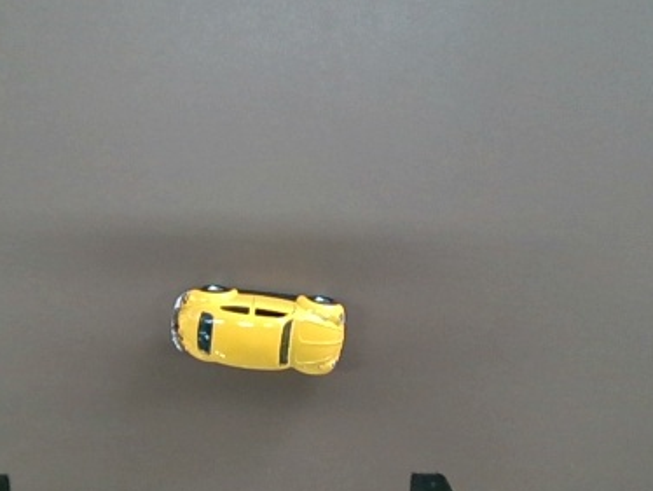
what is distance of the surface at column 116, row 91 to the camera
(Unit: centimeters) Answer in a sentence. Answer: I'd estimate 40.4 cm.
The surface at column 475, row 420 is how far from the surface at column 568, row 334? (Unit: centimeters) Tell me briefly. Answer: Roughly 8.3 cm in a straight line.
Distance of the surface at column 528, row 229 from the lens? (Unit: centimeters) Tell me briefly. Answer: 44.0 cm from the camera.
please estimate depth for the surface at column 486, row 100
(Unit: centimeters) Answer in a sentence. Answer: Its depth is about 42.0 cm.
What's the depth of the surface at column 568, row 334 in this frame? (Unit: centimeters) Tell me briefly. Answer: Roughly 45.8 cm from the viewpoint.
